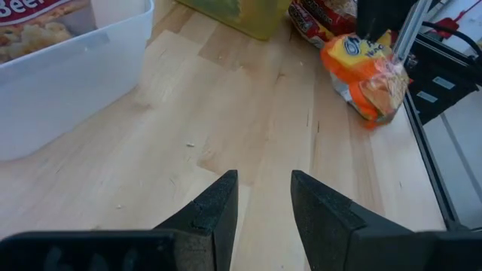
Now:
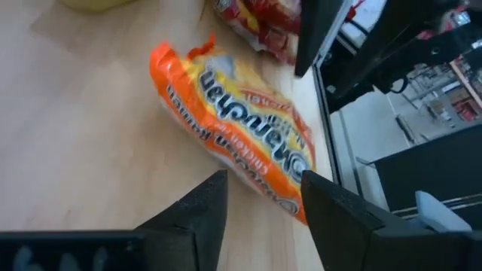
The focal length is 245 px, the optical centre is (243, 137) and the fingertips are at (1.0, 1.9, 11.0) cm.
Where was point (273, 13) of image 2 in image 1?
[346, 26]
